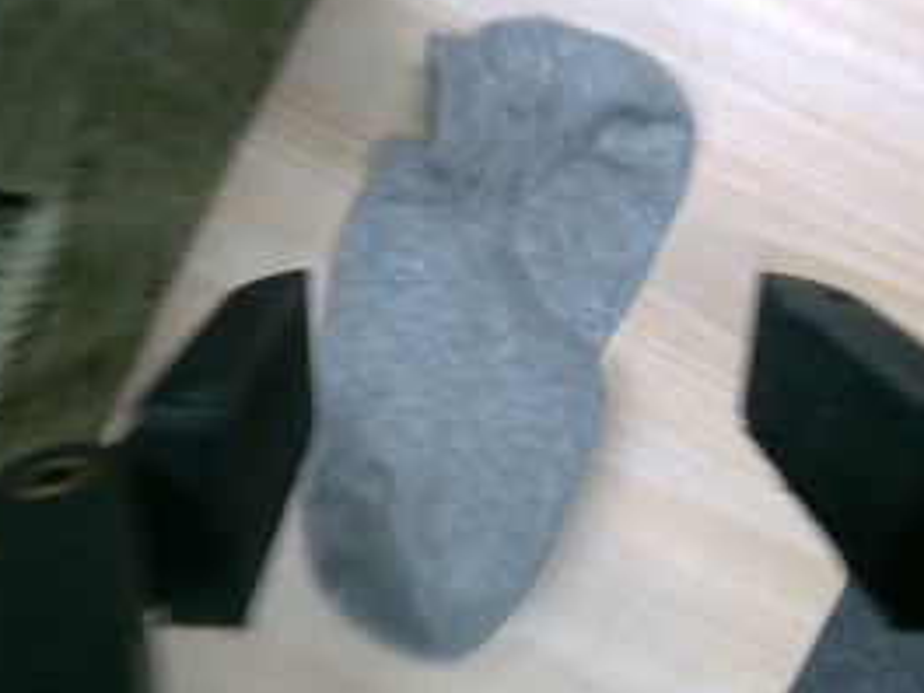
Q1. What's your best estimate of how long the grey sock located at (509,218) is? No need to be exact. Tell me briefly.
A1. About 156 mm.

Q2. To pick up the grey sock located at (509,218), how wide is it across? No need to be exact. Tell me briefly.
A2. I'd estimate 71 mm.

